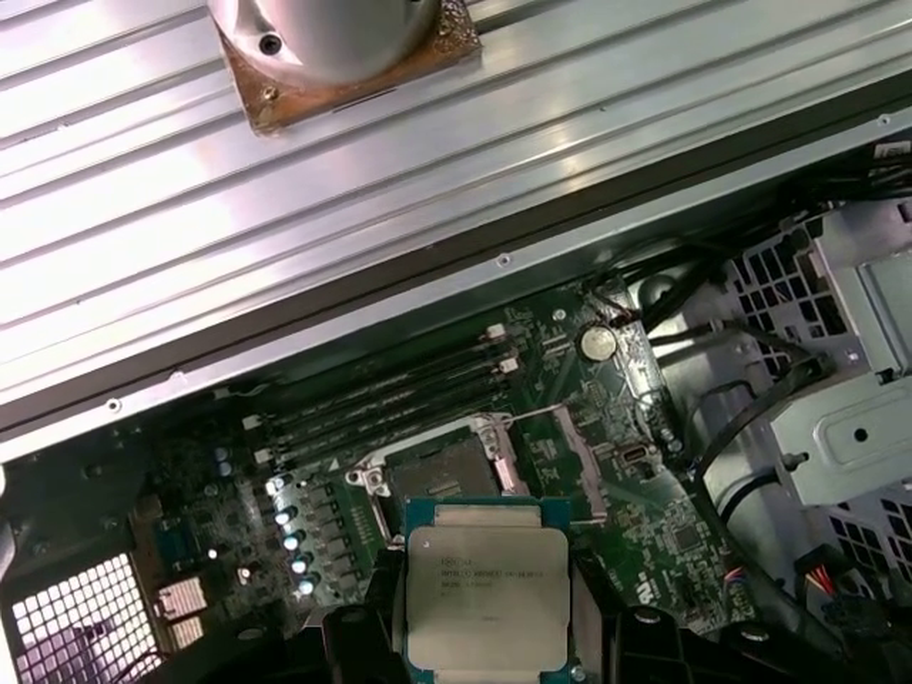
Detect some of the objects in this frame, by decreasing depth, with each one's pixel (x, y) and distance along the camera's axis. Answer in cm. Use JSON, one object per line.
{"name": "green computer motherboard", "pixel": [285, 490], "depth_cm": 32.8}
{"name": "silver metal dome", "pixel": [298, 43], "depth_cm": 32.5}

